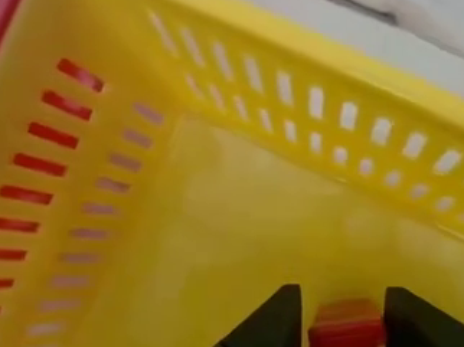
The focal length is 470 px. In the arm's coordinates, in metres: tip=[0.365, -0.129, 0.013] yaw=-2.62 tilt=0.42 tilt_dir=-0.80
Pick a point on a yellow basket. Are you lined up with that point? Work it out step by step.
Yellow basket: at (273, 209)
Where the gripper would land: (345, 304)
Error right in the picture ≈ -0.021 m
Error up in the picture ≈ 0.024 m
Picture right, in the arm's axes = (cos(yaw), sin(yaw)) = (cos(-2.62), sin(-2.62)) = (-0.867, -0.498)
Picture up, in the arm's axes = (-sin(yaw), cos(yaw)) = (0.498, -0.867)
Move = error right × picture right + error up × picture up = -0.021 × (-0.867, -0.498) + 0.024 × (0.498, -0.867) = (0.030, -0.010) m
New position = tip + move = (0.365, -0.129) + (0.030, -0.010) = (0.395, -0.139) m
Length of the move = √(0.030² + (-0.010)²) = 0.032 m
Lined up (within 0.02 m)? 0.032 ≥ 0.02, so no
